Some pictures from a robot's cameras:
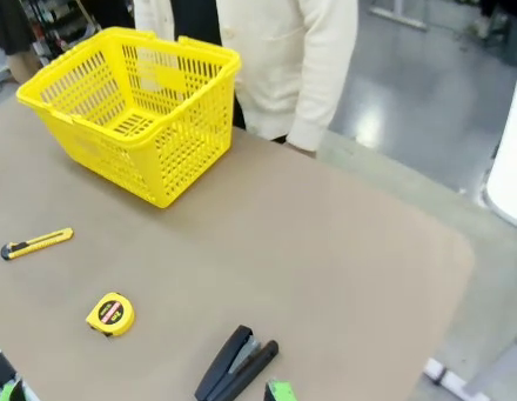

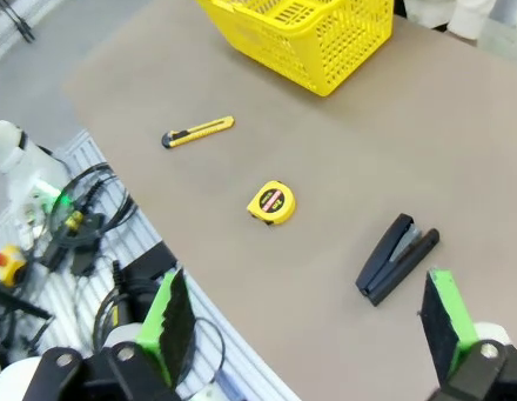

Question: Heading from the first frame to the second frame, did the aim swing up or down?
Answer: down

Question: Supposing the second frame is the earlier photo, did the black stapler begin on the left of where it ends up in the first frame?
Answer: no

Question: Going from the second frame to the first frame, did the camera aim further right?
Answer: yes

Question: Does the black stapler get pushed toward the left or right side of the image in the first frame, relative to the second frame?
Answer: left

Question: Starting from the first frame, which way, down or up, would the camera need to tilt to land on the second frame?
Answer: down

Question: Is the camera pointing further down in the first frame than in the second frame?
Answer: no

